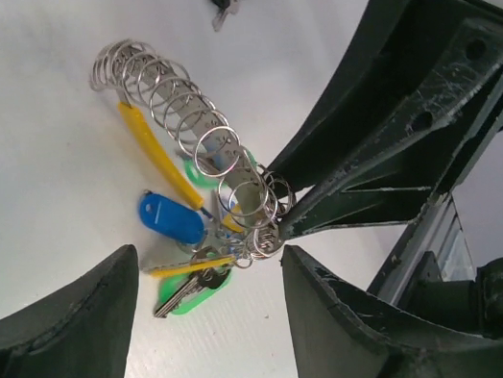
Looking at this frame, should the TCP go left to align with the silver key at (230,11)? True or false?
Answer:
False.
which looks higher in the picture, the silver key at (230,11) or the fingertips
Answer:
The silver key at (230,11) is higher in the picture.
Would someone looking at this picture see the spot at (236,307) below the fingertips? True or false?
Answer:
True.
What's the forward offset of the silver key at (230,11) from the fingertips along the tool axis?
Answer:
Still 26 centimeters.
